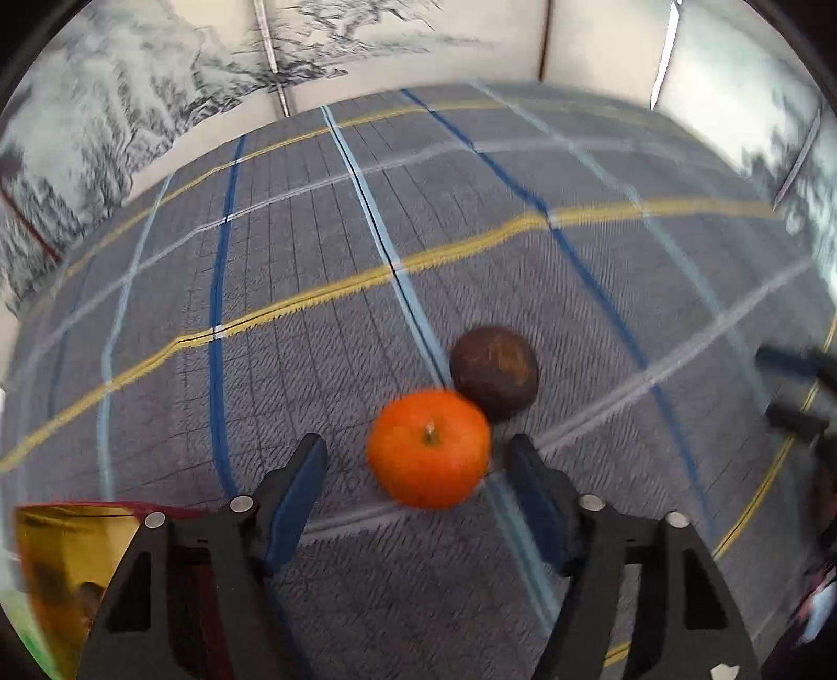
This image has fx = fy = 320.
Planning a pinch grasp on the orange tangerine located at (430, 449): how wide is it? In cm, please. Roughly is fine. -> About 4 cm across.
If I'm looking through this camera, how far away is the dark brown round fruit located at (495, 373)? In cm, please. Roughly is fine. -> 11 cm from the camera.
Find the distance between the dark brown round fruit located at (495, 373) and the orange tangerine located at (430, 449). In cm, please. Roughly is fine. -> I'd say 4 cm.
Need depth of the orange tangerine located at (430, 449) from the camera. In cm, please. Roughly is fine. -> Close to 9 cm.
